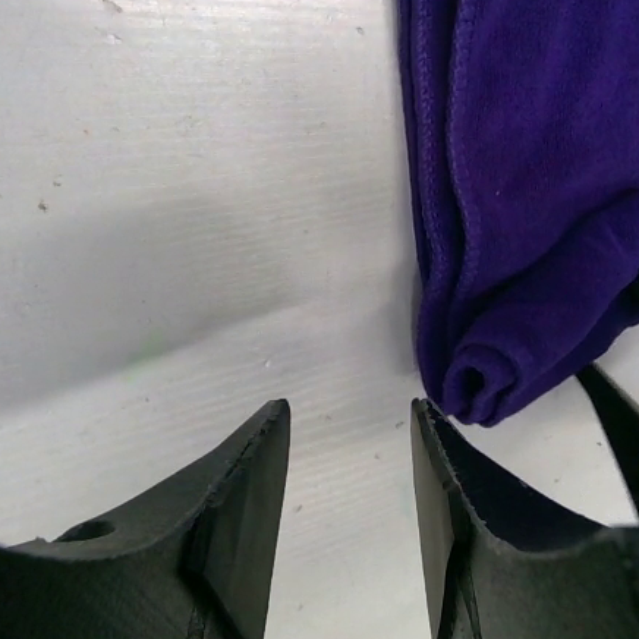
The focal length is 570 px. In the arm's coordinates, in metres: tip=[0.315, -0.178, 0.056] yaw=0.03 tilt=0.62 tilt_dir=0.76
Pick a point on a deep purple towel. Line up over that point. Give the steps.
Deep purple towel: at (584, 90)
Going straight down, the gripper lands at: (289, 331)
Offset right in the picture: about 0.103 m
Offset up in the picture: about 0.072 m
Picture right, in the arm's axes = (cos(yaw), sin(yaw)) = (cos(0.03), sin(0.03)) = (1.000, 0.030)
Picture up, in the arm's axes = (-sin(yaw), cos(yaw)) = (-0.030, 1.000)
Move = offset right * picture right + offset up * picture up = 0.103 * (1.000, 0.030) + 0.072 * (-0.030, 1.000) = (0.101, 0.075) m
Goal = tip + move = (0.315, -0.178) + (0.101, 0.075) = (0.416, -0.103) m
Distance to move = sqrt(0.101^2 + 0.075^2) = 0.126 m
Lined up before the move (within 0.02 m)? 0.126 >= 0.02, so no
